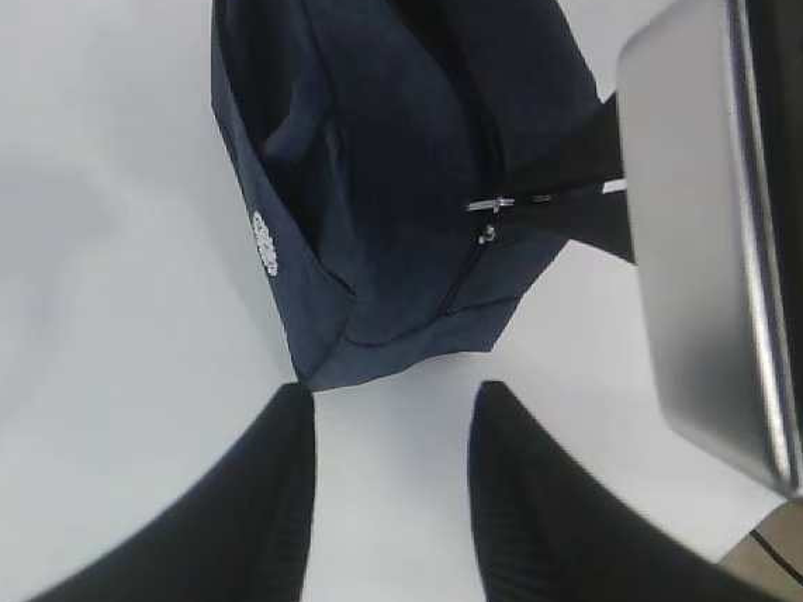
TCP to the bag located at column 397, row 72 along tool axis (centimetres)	15.6
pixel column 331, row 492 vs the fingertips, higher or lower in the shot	lower
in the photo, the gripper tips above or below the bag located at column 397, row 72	below
